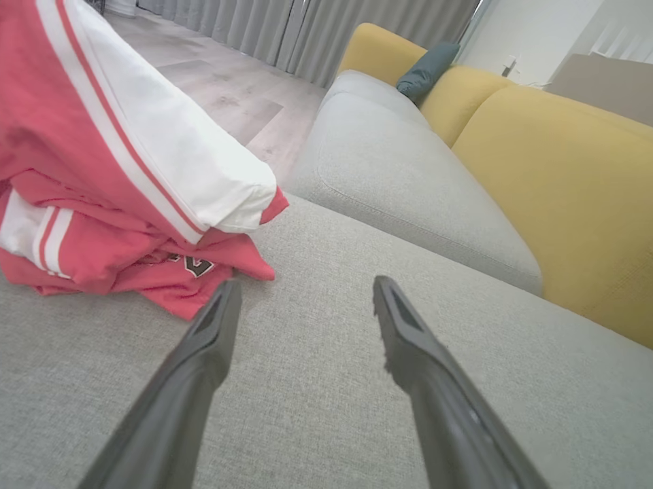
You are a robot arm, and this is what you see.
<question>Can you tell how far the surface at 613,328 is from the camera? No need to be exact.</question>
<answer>Close to 66 cm.</answer>
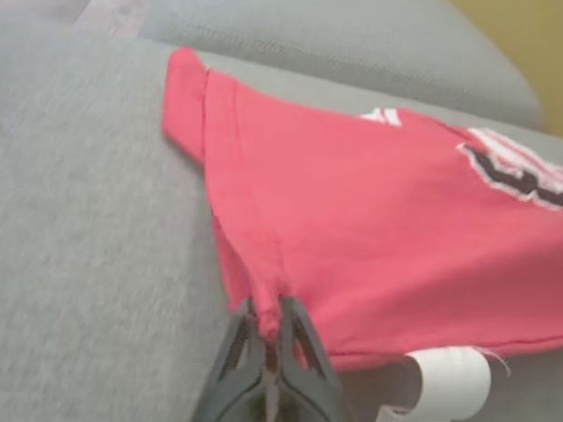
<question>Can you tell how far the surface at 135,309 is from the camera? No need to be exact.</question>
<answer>Close to 16 cm.</answer>
